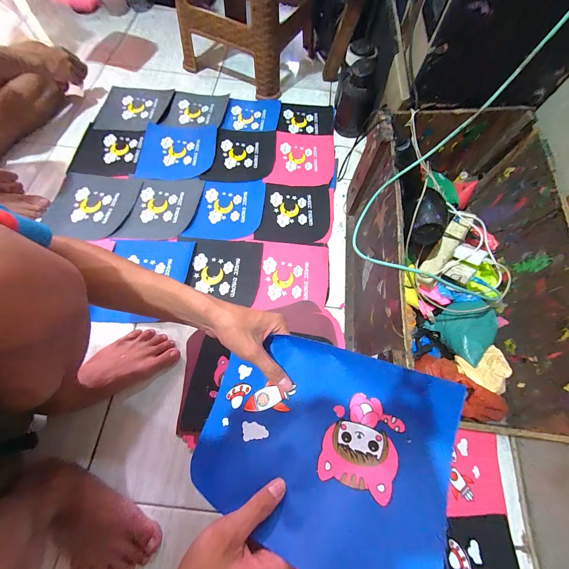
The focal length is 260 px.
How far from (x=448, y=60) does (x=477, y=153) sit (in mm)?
257

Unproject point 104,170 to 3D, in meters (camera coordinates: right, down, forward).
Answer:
(-0.538, -0.342, 0.762)

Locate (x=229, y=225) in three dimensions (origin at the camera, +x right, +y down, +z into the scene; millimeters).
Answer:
(-148, -159, 683)

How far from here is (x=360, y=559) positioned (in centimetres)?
21.5

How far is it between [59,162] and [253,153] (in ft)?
1.963

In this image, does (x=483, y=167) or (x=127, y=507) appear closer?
(x=127, y=507)

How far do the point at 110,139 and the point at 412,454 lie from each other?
1.097 meters

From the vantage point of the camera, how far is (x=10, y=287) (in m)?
0.159

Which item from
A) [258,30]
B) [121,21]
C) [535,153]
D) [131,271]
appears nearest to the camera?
[131,271]

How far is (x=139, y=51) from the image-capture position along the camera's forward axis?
117.3 cm

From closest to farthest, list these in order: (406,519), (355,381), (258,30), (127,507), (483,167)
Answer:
(406,519), (355,381), (127,507), (483,167), (258,30)

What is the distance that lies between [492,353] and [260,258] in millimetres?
539

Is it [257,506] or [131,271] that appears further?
[131,271]

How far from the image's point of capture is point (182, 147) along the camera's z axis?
2.636ft

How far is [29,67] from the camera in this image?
0.723m

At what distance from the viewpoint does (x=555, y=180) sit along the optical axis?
463mm

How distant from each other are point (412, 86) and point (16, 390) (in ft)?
2.594

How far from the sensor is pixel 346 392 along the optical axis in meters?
0.300

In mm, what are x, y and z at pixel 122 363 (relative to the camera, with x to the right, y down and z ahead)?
(-316, 153, 498)

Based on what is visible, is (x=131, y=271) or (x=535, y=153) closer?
(x=131, y=271)

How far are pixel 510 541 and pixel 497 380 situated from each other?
278 millimetres

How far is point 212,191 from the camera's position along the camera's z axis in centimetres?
72.1

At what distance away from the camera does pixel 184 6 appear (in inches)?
35.94
